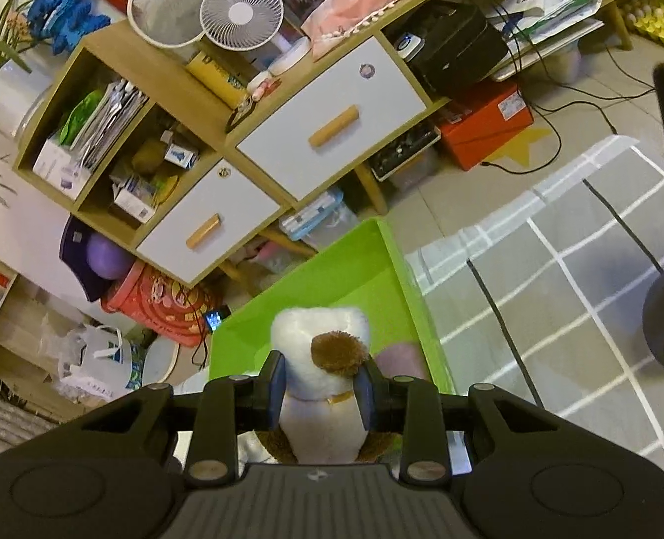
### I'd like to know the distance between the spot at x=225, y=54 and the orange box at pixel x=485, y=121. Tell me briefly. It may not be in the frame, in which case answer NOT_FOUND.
Roughly 64.6 centimeters in a straight line.

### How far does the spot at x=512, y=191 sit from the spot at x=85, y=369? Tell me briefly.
Looks like 153.2 centimeters.

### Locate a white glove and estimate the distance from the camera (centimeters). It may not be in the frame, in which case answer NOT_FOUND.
NOT_FOUND

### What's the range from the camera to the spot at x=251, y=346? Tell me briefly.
Somewhere near 47.1 centimeters.

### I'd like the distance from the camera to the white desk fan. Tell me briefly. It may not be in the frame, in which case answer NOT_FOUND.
Around 66.2 centimeters.

